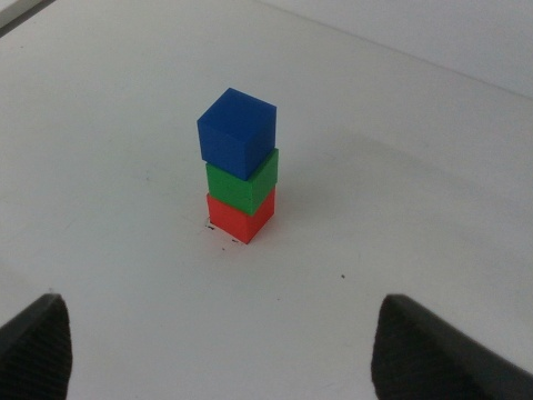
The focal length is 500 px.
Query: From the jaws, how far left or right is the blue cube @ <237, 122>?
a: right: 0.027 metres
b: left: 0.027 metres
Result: a
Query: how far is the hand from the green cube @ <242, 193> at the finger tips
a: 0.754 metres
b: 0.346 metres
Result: b
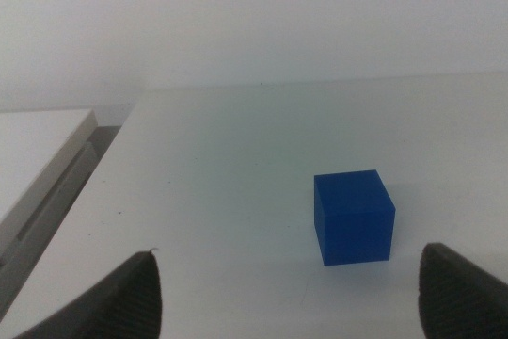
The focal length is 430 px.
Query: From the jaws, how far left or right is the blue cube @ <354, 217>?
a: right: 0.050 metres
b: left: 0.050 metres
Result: a
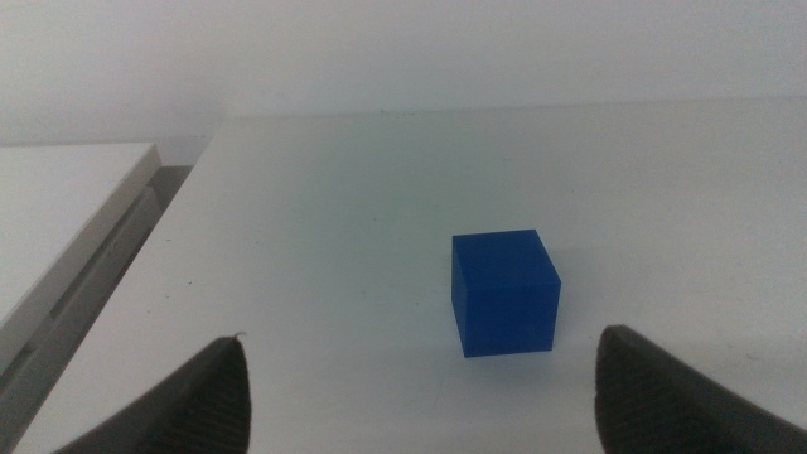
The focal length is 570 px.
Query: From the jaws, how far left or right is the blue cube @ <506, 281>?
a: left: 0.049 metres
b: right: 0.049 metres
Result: b
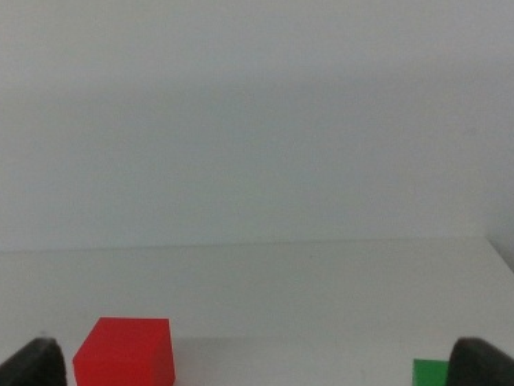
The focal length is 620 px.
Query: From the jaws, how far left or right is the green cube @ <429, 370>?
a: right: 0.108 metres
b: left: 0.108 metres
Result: a
